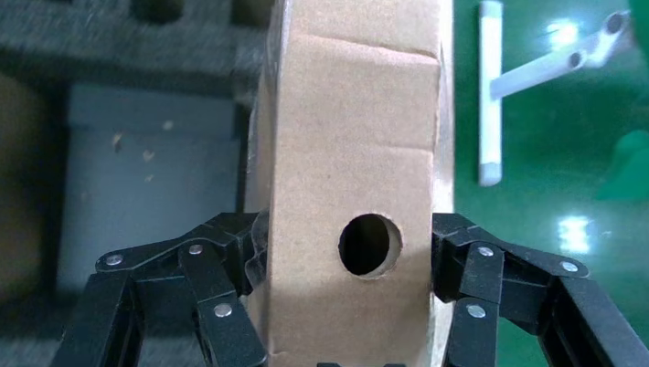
the box at (355, 169) z-depth (centimeters) ... 12
real distance the box at (355, 169) to the surface at (594, 219) (centimeters) ... 48
line length the surface at (327, 165) to the surface at (328, 277) (centimeters) ... 3
proximity winner the surface at (328, 277) vs the surface at (477, 131) ... surface at (328, 277)
